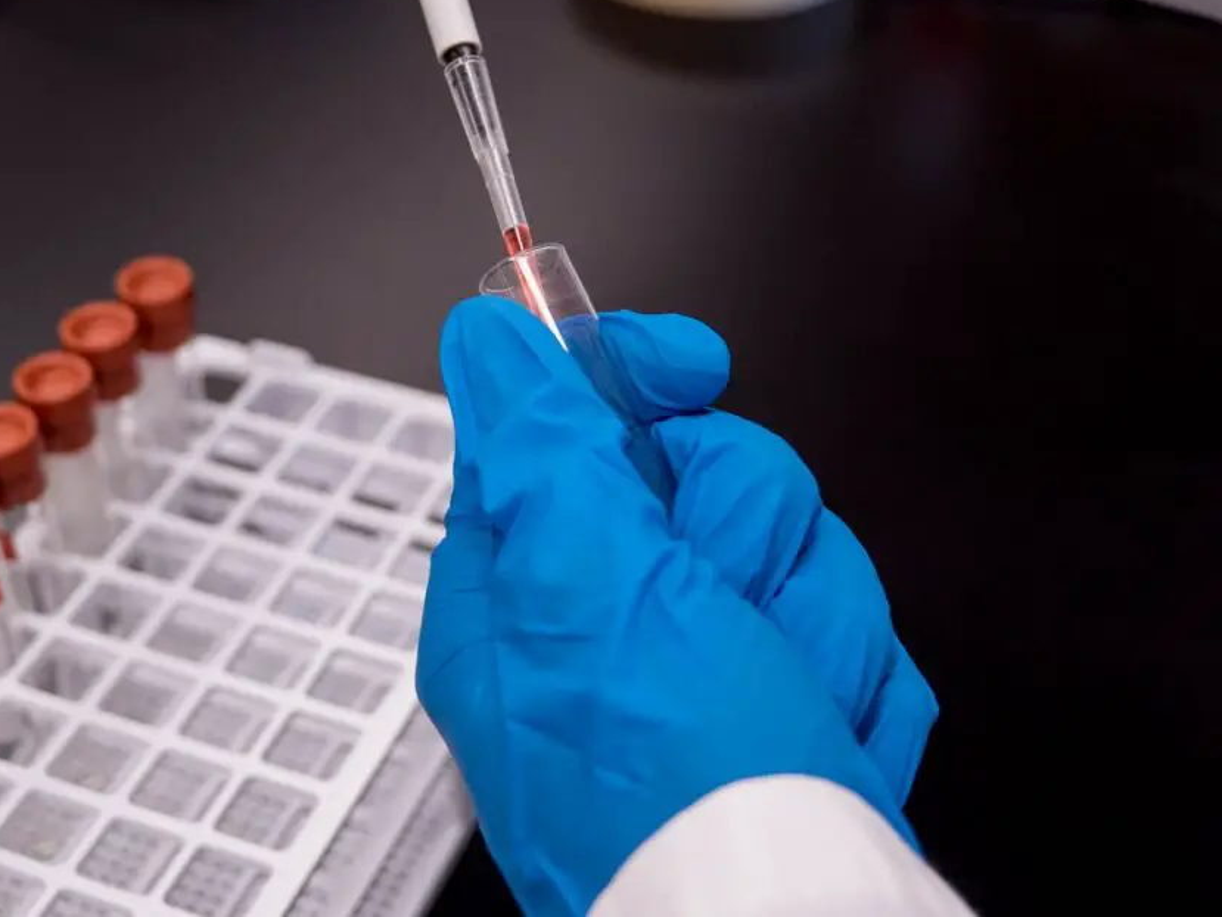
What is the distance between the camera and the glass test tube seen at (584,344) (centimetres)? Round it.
~34 cm
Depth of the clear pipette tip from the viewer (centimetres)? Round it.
~35 cm
